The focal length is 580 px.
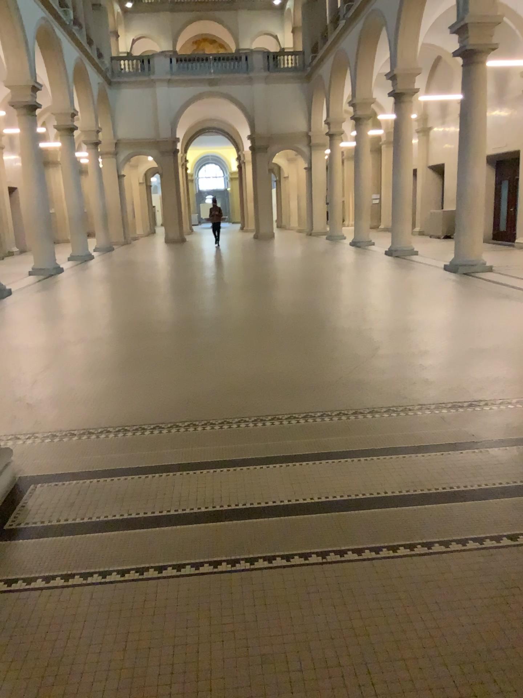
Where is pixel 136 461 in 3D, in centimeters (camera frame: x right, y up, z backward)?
(-78, -75, -362)

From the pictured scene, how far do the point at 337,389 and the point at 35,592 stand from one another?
9.19ft

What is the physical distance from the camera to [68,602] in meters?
2.33

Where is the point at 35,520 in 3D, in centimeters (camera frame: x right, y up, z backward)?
(-115, -92, -296)

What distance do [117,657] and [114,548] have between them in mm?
692

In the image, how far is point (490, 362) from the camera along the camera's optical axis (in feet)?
16.2

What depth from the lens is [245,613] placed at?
7.31ft

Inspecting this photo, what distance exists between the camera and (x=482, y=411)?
413 centimetres

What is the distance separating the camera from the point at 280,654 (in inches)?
78.8

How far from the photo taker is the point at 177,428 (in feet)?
13.5

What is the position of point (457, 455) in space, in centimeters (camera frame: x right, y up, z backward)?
(119, -69, -349)

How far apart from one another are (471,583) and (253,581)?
88 cm

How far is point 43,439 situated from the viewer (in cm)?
403

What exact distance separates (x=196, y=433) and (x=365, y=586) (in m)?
1.92

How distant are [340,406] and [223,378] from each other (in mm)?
1129

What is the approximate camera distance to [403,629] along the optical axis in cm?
210

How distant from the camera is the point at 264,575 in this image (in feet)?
7.95
